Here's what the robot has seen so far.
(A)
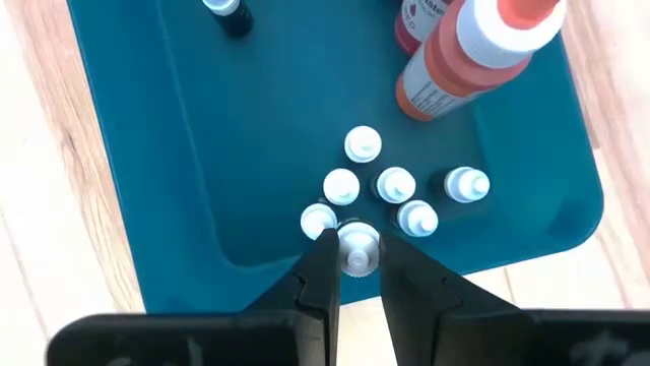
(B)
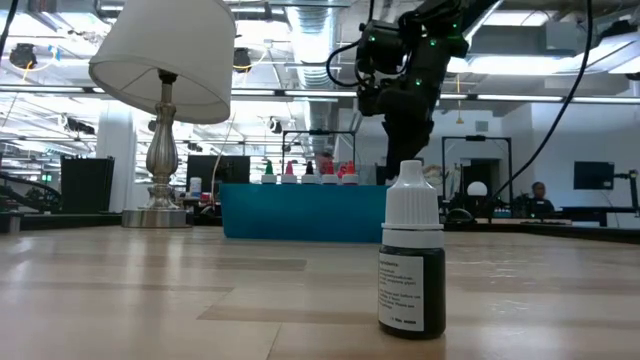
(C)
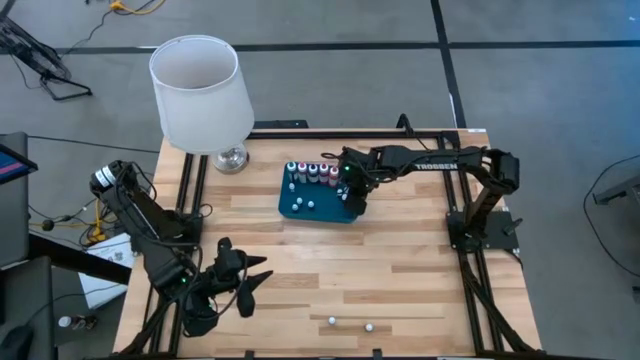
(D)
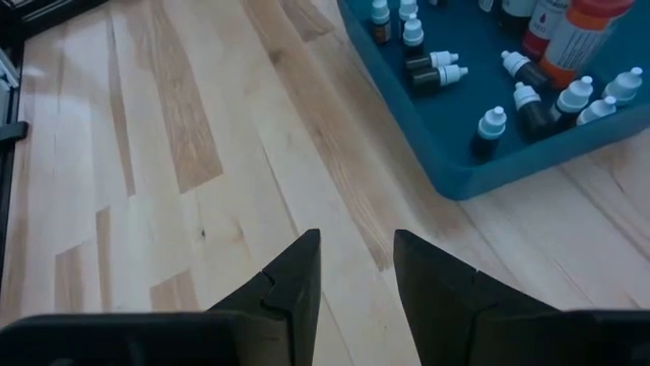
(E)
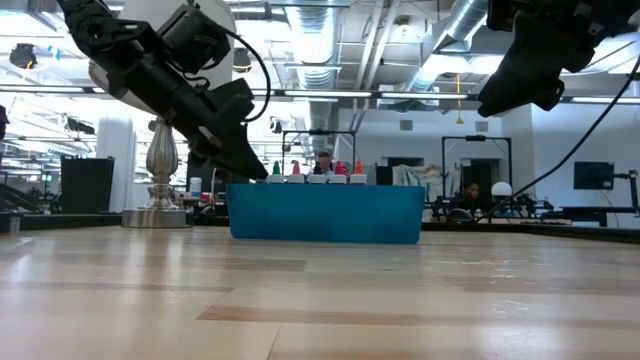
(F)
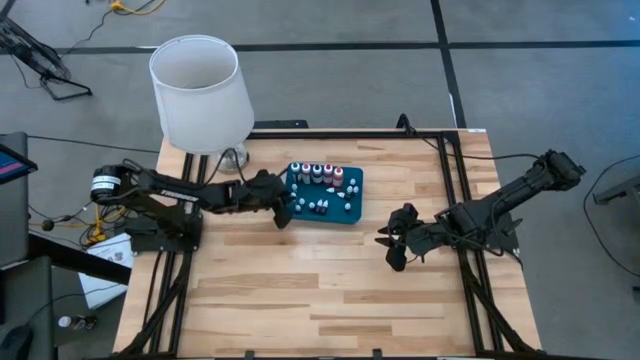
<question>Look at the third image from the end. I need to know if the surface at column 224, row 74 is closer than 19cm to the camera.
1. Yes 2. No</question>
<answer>2</answer>
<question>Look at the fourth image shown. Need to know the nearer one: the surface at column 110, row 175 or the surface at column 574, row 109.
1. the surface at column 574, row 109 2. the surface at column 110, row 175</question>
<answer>1</answer>
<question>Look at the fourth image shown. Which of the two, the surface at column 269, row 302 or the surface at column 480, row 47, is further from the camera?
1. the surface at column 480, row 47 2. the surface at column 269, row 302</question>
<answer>1</answer>
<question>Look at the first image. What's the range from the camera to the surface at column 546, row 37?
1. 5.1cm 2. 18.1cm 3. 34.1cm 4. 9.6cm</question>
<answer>4</answer>
